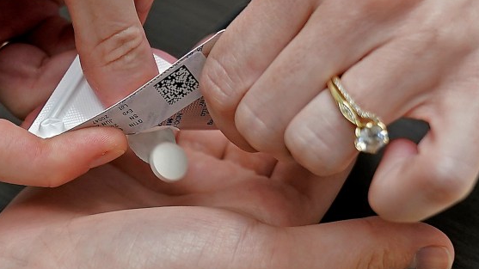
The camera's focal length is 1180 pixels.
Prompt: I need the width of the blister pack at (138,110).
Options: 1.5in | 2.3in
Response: 1.5in

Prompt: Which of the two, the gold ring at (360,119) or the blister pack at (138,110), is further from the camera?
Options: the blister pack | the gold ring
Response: the blister pack

